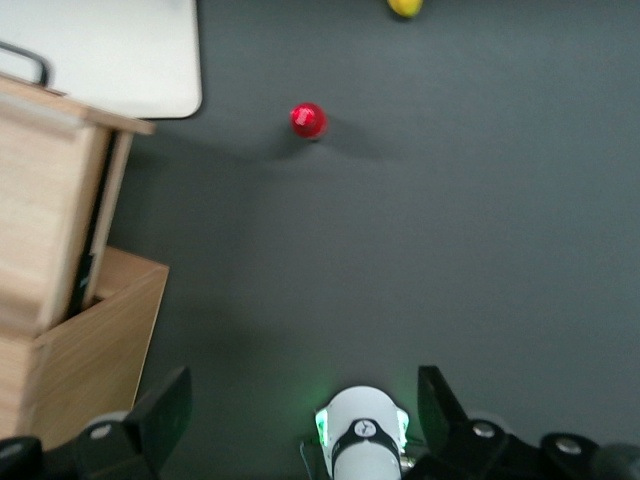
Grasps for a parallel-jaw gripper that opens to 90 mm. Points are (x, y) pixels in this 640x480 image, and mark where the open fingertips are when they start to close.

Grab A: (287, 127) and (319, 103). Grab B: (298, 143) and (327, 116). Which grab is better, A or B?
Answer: A

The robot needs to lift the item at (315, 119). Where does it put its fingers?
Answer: [[286, 130], [326, 111]]

